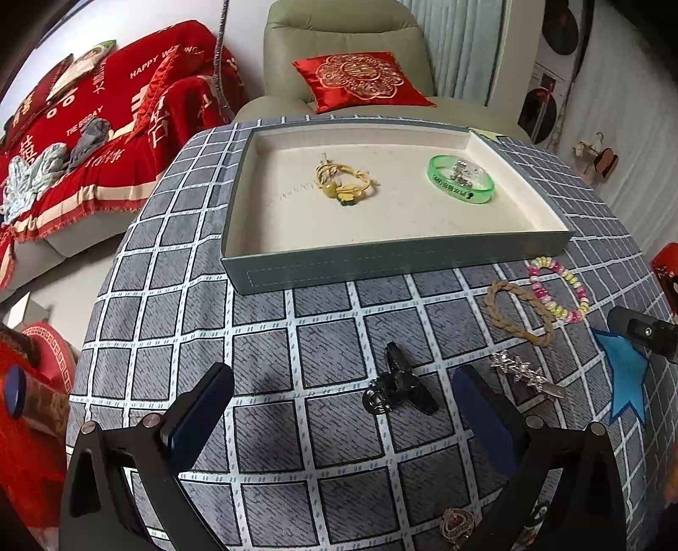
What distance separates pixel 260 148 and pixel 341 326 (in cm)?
23.8

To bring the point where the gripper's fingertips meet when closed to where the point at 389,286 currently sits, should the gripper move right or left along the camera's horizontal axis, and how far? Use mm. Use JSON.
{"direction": "right", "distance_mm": 31}

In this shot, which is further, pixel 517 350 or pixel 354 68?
pixel 354 68

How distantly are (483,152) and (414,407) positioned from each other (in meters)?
0.32

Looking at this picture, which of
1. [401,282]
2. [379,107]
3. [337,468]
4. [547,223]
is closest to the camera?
[337,468]

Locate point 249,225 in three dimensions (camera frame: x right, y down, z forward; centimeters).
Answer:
(-7.2, -5.0, 19.0)

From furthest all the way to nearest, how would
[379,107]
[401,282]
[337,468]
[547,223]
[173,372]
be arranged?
[379,107]
[547,223]
[401,282]
[173,372]
[337,468]

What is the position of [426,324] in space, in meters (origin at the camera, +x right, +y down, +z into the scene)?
(0.051, 0.021, 0.151)

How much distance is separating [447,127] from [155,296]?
0.38m

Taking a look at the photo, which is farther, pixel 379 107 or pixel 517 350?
pixel 379 107

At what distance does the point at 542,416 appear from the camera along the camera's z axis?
11.3 cm

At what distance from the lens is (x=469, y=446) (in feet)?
0.36

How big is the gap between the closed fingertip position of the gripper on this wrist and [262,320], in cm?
5.3

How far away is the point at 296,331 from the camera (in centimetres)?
14.6

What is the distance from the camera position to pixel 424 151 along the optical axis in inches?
11.28

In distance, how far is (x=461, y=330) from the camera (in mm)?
149

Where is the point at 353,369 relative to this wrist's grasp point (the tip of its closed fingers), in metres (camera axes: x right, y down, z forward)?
(0.006, 0.008, 0.004)

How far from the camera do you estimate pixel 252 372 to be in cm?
13.2

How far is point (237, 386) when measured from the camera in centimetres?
12.7

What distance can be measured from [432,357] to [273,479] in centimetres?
10.8

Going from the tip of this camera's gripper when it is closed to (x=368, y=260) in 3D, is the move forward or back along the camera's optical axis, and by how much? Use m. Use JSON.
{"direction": "forward", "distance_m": 0.021}

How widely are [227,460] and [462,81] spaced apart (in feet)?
4.65

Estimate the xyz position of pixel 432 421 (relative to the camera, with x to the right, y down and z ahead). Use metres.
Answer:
(0.047, 0.068, 0.118)

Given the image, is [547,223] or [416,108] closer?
[547,223]

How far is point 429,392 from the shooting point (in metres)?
0.13

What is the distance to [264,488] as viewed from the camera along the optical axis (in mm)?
96

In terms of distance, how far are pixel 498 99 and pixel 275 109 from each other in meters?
1.06
